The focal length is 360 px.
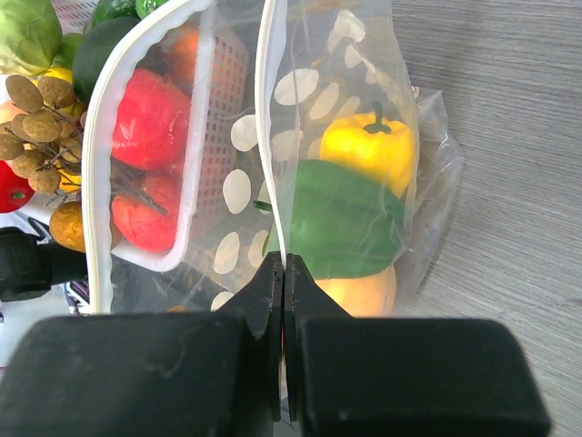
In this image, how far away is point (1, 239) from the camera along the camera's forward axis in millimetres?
440

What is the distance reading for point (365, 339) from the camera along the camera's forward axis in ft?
0.110

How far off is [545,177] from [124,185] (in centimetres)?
32.7

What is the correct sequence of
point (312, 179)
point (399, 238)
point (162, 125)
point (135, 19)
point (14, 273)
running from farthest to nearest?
point (14, 273) → point (135, 19) → point (162, 125) → point (399, 238) → point (312, 179)

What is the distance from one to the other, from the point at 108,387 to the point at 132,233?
0.980ft

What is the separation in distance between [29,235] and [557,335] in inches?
23.25

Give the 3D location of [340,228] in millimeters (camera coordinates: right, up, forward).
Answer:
(31, -7, 230)

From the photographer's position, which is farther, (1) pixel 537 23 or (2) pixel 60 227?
(2) pixel 60 227

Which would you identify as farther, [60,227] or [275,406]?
[60,227]

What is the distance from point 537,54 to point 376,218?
0.174 m

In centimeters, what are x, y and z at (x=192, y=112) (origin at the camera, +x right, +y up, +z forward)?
(-8.0, 8.5, 28.5)

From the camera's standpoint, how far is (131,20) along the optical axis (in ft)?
0.969

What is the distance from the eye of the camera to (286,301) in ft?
0.304

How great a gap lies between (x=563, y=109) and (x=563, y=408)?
22.3 centimetres

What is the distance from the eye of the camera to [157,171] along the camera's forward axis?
11.59 inches

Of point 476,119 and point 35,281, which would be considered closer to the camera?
point 476,119

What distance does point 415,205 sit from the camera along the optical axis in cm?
31.0

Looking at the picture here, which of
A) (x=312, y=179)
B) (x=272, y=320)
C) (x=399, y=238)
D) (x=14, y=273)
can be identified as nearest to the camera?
(x=272, y=320)

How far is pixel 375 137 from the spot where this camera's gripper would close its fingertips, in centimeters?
13.8

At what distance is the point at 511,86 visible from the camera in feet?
0.882

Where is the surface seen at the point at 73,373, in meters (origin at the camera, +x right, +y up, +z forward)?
(-0.020, -0.014, 0.031)

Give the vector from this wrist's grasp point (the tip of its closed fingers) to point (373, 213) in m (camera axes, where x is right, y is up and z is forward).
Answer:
(0.058, 0.021, 0.092)

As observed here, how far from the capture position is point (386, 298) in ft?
0.945

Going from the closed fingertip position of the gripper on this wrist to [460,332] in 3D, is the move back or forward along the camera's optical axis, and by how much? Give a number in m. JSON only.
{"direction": "back", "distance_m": 0.115}

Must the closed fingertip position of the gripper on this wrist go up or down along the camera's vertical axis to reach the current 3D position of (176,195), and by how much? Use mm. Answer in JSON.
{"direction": "up", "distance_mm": 37}

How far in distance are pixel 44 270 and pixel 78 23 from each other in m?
0.313

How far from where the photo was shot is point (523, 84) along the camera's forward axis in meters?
0.265
